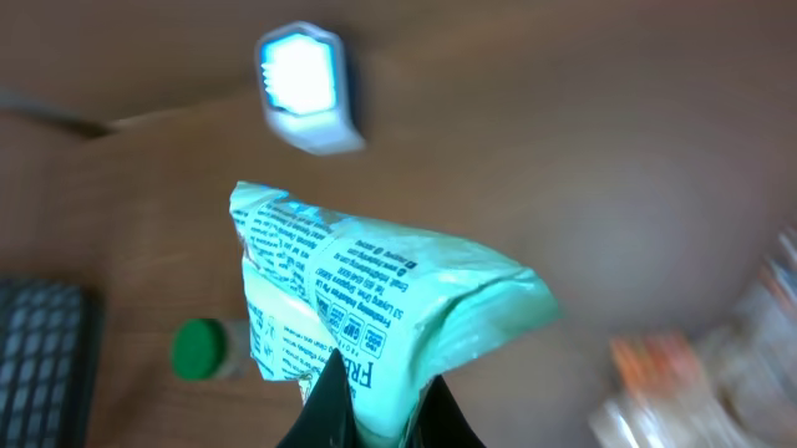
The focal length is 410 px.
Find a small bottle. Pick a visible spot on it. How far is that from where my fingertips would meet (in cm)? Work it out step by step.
Where the fingertips would meet: at (394, 370), depth ≈ 9.5 cm
Small bottle: at (212, 340), depth ≈ 43.1 cm
Forward = object depth - fingertip depth = 43.1 - 9.5 = 33.6 cm
Right of the fingertips ≈ -19.6 cm
Down from the fingertips ≈ 9.2 cm
Distance = √(forward² + right² + down²) = √(33.6² + (-19.6)² + 9.2²) = 40.0 cm
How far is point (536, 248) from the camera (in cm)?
37.5
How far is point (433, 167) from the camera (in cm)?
44.0
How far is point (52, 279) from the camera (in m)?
0.76
